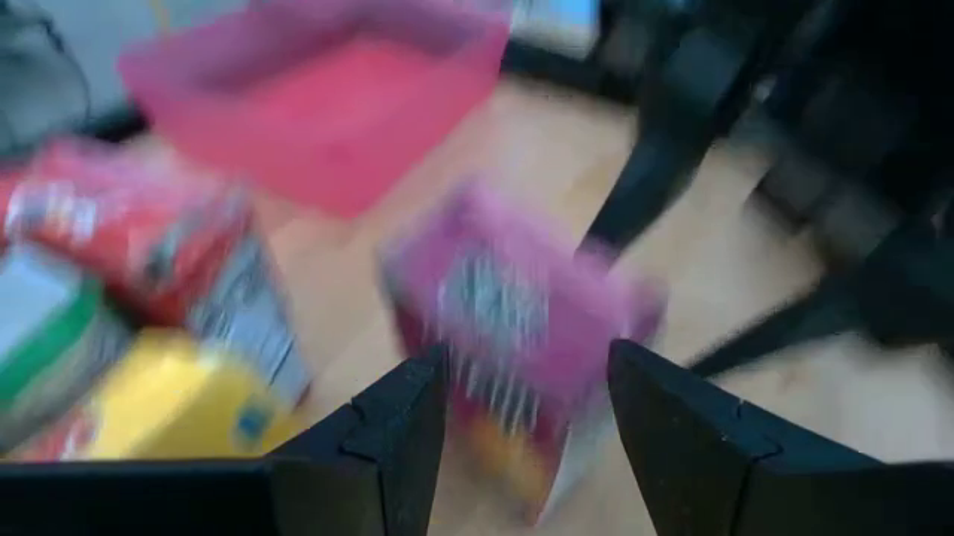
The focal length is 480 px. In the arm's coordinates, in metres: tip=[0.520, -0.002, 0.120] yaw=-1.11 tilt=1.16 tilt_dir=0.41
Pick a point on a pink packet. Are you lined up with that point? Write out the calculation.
Pink packet: at (513, 322)
Spot straight below the gripper: (517, 385)
Error right in the picture ≈ -0.001 m
Error up in the picture ≈ 0.015 m
Picture right, in the arm's axes = (cos(yaw), sin(yaw)) = (cos(-1.11), sin(-1.11)) = (0.445, -0.896)
Picture up, in the arm's axes = (-sin(yaw), cos(yaw)) = (0.896, 0.445)
Move = error right × picture right + error up × picture up = -0.001 × (0.445, -0.896) + 0.015 × (0.896, 0.445) = (0.013, 0.008) m
Target = tip + move = (0.520, -0.002) + (0.013, 0.008) = (0.533, 0.006) m
Length of the move = √(0.013² + 0.008²) = 0.015 m
Lined up (within 0.02 m)? 0.015 < 0.02, so yes
